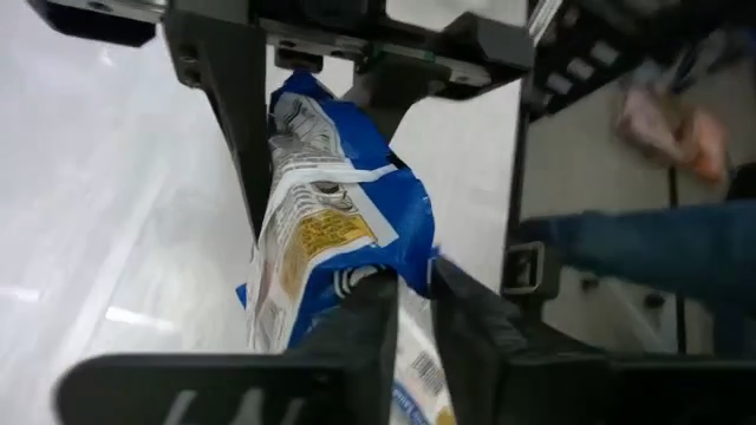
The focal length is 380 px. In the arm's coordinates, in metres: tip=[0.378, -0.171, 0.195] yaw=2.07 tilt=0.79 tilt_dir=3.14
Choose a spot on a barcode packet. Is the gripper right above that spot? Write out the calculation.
Barcode packet: at (347, 223)
Going straight down, the gripper lands at: (416, 282)
Offset right in the picture ≈ -0.022 m
Offset up in the picture ≈ 0.014 m
Picture right, in the arm's axes = (cos(yaw), sin(yaw)) = (cos(2.07), sin(2.07)) = (-0.479, 0.878)
Picture up, in the arm's axes = (-sin(yaw), cos(yaw)) = (-0.878, -0.479)
Move = offset right × picture right + offset up × picture up = -0.022 × (-0.479, 0.878) + 0.014 × (-0.878, -0.479) = (-0.002, -0.026) m
Goal = tip + move = (0.378, -0.171) + (-0.002, -0.026) = (0.376, -0.197) m
Distance to move = √((-0.002)² + (-0.026)²) = 0.026 m
Lined up (within 0.02 m)? 0.026 ≥ 0.02, so no
